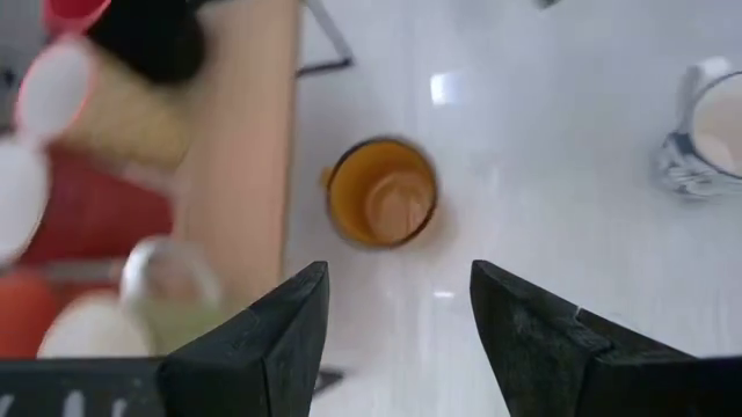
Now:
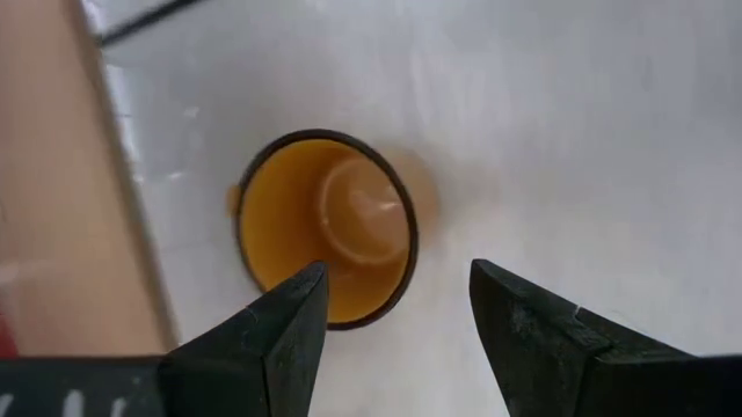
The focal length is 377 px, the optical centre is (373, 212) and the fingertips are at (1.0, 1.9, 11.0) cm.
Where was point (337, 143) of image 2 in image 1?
[400, 148]
